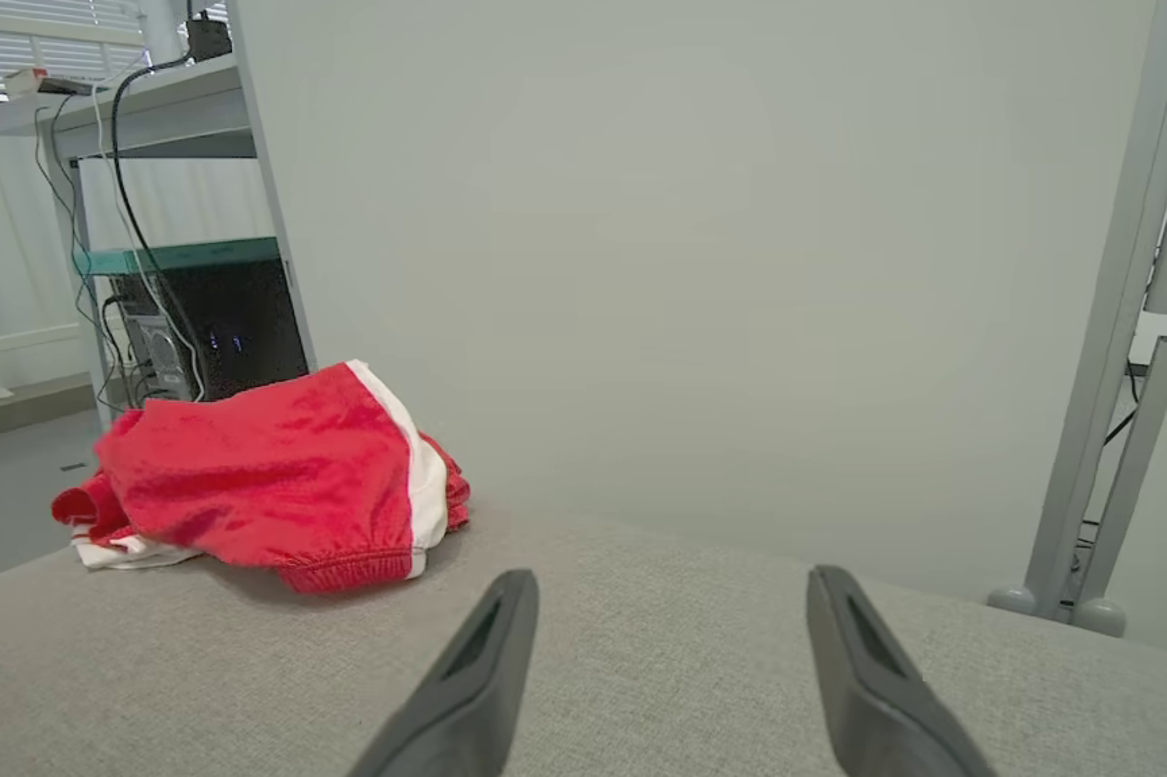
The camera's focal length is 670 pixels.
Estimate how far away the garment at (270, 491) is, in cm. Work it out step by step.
Actual span ~ 24.7 cm
Endpoints: (73, 530), (451, 456)
Span in pixels = sqrt((451 - 73)**2 + (530 - 456)**2) = 385 px
Depth = focal length * actual span / span in pixels = 670 * 24.7 / 385 = 43.0 cm
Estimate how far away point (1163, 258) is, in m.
0.474
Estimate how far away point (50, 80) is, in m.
1.115
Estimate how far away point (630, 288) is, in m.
0.678
